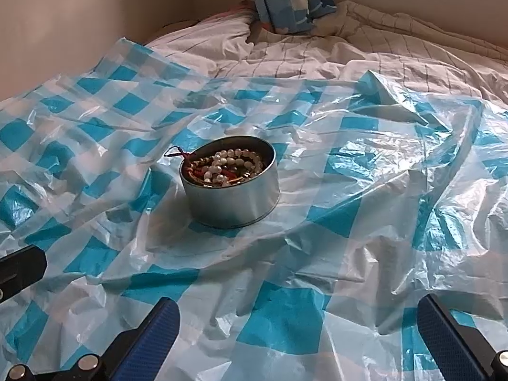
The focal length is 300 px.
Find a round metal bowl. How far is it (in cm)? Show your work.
Position in the image: (245, 203)
Edge pixels: (186, 194), (277, 169)
Apparent span = √((277 - 186)² + (194 - 169)²) = 94 px
True span ≈ 9.0 cm
Depth = focal length · true span / apparent span = 300 · 9.0 / 94 = 28.7 cm
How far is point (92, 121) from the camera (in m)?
0.405
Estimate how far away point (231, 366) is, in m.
0.158
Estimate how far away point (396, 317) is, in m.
0.191
